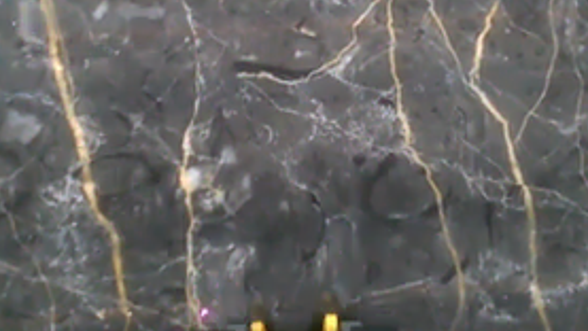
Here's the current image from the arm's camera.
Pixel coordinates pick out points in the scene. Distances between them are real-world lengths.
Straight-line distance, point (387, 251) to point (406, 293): 1.5 centimeters.
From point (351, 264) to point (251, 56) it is 6.5 centimeters.
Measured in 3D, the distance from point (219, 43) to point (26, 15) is 4.4 centimeters.
